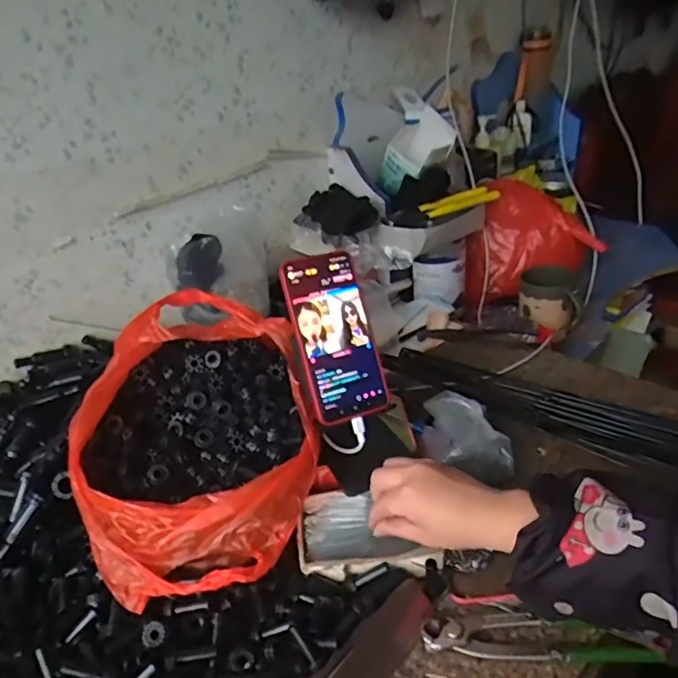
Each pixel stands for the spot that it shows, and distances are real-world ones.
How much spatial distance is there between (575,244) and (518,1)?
544 millimetres

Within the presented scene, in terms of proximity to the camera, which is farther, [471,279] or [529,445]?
[471,279]

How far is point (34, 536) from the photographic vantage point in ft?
1.629

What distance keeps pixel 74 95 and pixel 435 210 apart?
0.557m

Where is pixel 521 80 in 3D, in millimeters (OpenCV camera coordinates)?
(394, -558, 1184)

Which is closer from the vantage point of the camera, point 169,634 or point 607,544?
point 607,544

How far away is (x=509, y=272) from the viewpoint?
3.186 feet

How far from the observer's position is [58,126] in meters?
0.646

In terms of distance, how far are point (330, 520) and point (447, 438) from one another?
14.6 centimetres

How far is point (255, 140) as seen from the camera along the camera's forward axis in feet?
2.766

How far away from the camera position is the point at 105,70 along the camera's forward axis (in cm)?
66.3

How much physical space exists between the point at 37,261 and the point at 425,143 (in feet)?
2.101

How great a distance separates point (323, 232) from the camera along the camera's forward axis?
2.934 ft

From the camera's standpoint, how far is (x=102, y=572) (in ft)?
1.492

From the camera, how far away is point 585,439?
60.9cm

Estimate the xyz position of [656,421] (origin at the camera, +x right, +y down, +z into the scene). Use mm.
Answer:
(359, 93, 620)

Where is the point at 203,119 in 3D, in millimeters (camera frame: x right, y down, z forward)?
(-191, -308, 772)

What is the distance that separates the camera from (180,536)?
46.1 cm

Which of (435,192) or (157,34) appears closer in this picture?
(157,34)

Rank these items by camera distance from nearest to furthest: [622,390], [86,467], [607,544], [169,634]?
[607,544], [169,634], [86,467], [622,390]

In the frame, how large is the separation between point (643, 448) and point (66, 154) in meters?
0.741

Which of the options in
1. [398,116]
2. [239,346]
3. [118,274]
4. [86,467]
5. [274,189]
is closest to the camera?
[86,467]

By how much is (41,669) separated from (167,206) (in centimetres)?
56.8
